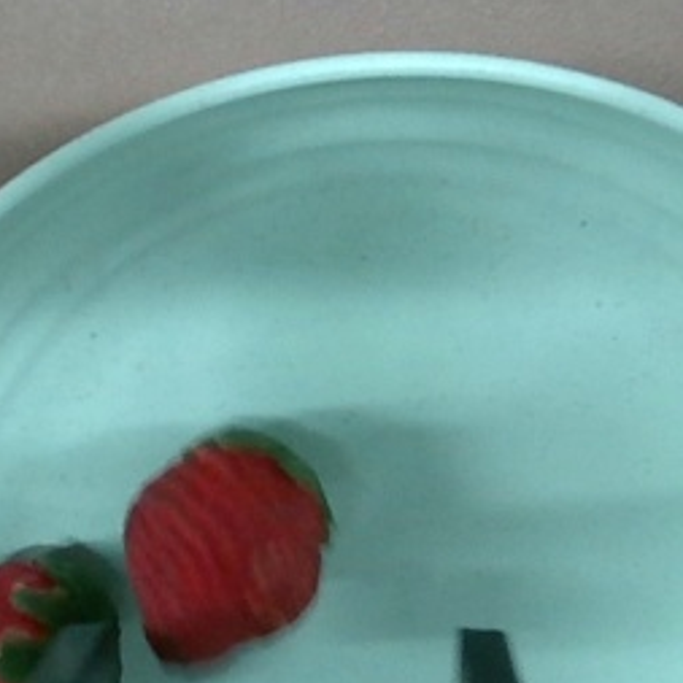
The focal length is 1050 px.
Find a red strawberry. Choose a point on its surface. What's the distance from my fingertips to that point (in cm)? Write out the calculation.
Where the fingertips would meet: at (282, 682), depth ≈ 16.4 cm
Red strawberry: at (228, 530), depth ≈ 16.2 cm
Forward = object depth − fingertip depth = 16.2 − 16.4 = -0.2 cm
Right of the fingertips ≈ -0.8 cm
Down from the fingertips ≈ -2.5 cm
Total distance = √(forward² + right² + down²) = √((-0.2)² + (-0.8)² + (-2.5)²) = 2.6 cm
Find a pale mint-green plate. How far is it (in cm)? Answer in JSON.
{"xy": [624, 408], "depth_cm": 18.0}
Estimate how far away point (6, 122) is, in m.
0.17
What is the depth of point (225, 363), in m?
0.18
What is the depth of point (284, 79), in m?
0.15
